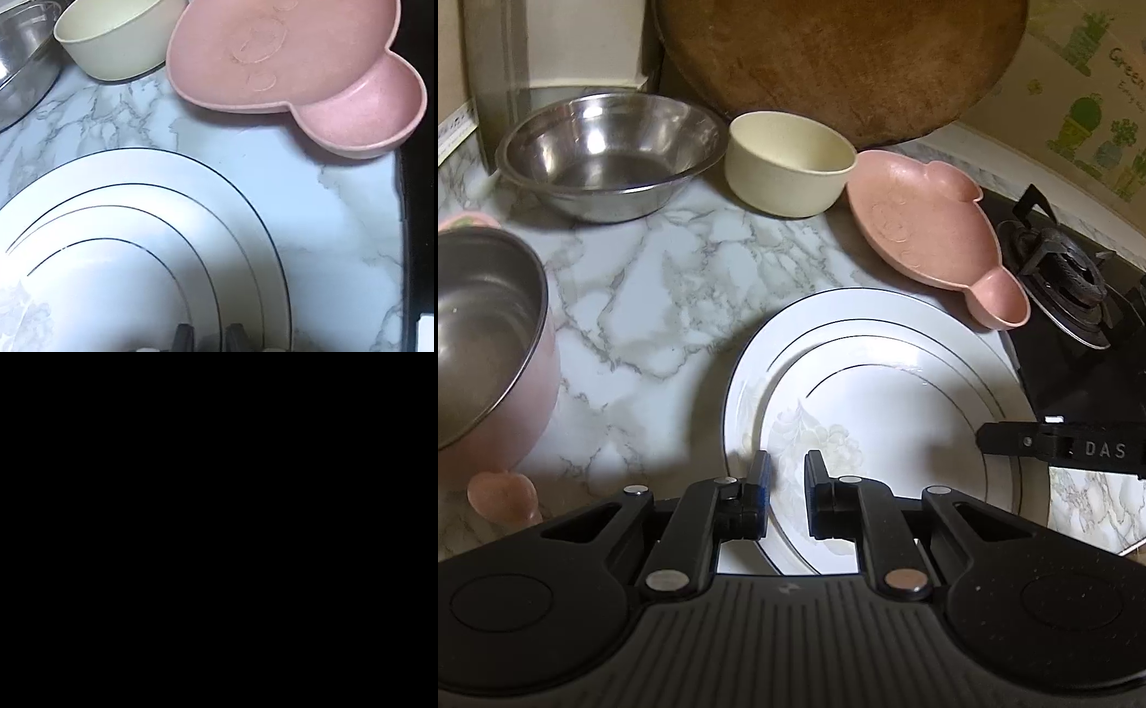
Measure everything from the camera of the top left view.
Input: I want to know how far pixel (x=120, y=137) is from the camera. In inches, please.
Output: 11.6 in.
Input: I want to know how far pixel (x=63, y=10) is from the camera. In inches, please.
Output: 14.1 in.
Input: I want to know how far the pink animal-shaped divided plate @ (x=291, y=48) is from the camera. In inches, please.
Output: 11.4 in.
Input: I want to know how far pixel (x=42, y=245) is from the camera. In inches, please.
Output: 8.3 in.
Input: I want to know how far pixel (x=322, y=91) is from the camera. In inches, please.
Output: 9.7 in.
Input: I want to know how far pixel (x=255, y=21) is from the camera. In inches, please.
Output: 12.5 in.
